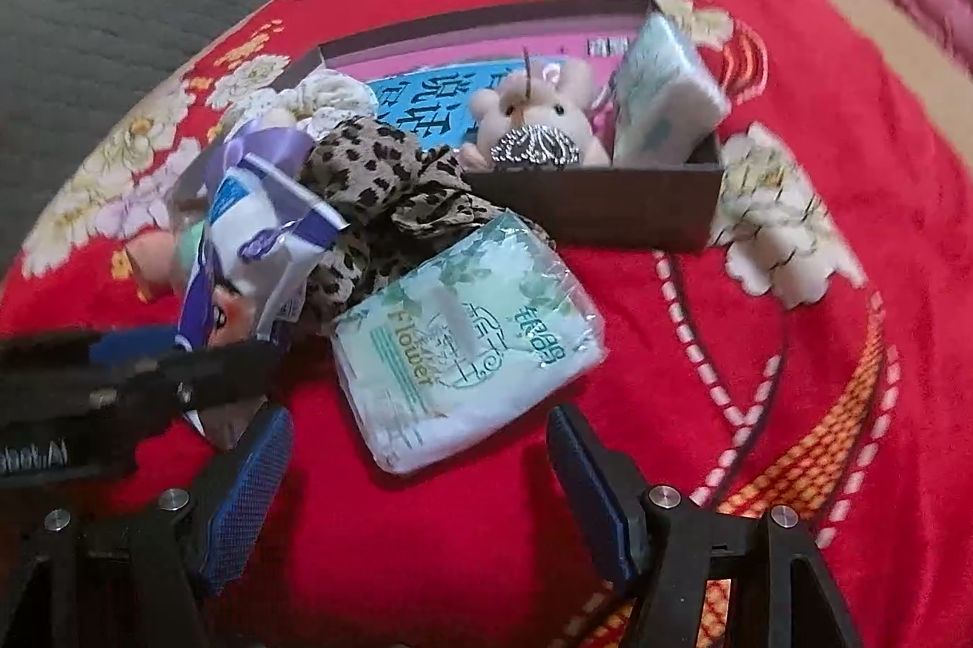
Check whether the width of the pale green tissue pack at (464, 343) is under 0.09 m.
yes
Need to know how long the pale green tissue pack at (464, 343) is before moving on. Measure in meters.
0.078 m
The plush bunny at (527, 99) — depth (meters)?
0.153 m
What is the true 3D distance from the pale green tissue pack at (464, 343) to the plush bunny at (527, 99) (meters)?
0.097 m
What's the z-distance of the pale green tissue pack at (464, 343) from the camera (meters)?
0.124 m
